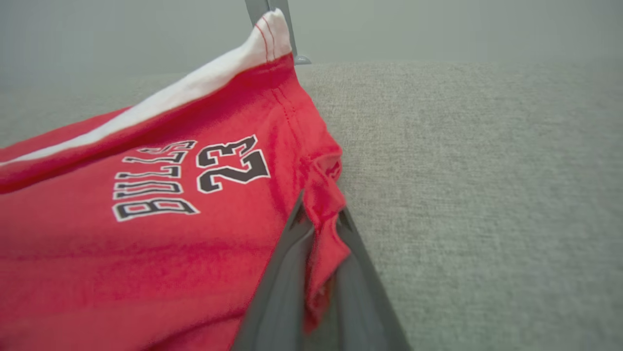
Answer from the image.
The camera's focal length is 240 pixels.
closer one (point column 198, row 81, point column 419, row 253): point column 419, row 253
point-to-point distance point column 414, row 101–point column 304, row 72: 90 mm
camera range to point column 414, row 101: 147 mm
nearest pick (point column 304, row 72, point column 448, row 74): point column 448, row 74
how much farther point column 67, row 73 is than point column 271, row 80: 433 mm
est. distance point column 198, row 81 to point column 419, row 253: 148 mm
